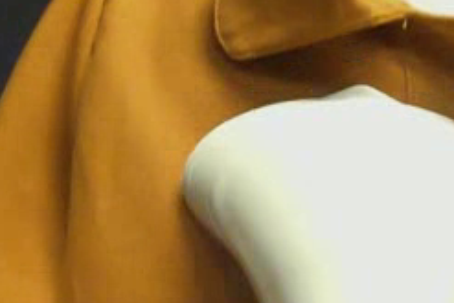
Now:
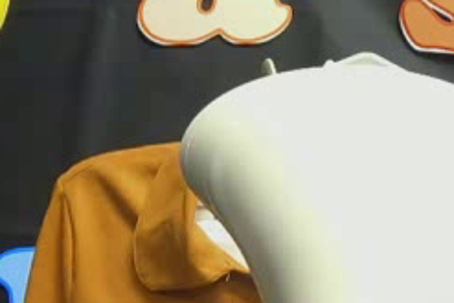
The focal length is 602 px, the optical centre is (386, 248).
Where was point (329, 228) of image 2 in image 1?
moved
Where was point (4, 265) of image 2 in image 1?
hidden
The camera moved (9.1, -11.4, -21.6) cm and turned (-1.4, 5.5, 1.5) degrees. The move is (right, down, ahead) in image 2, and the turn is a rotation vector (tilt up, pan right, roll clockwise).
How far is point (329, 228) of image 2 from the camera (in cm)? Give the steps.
In image 1: it moved, so can't triangulate
Depth ≈ 12.0 cm
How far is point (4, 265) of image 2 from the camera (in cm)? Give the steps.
In image 1: hidden, so can't triangulate
Depth ≈ 72.6 cm
